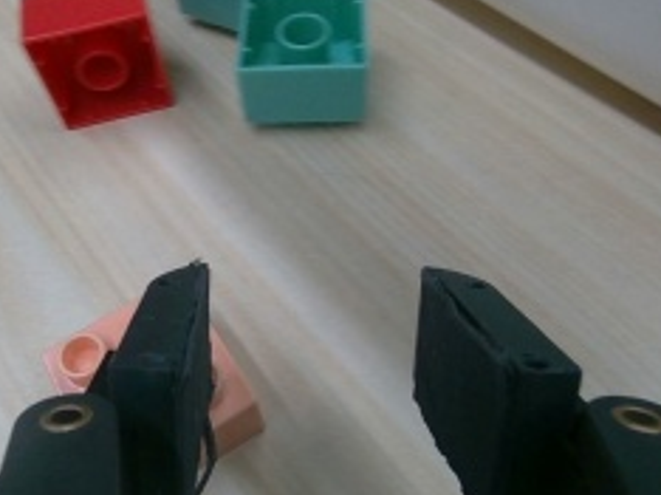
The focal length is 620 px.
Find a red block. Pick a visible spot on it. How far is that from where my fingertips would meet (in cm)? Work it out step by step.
Where the fingertips would meet: pixel (309, 309), depth ≈ 11.2 cm
Red block: pixel (86, 21), depth ≈ 14.9 cm
Forward = object depth − fingertip depth = 14.9 − 11.2 = 3.7 cm
Right of the fingertips ≈ -5.1 cm
Down from the fingertips ≈ -6.8 cm
Total distance = √(forward² + right² + down²) = √(3.7² + (-5.1)² + (-6.8)²) = 9.3 cm
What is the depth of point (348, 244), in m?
0.148
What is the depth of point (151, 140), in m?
0.169
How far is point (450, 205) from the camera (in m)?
0.150
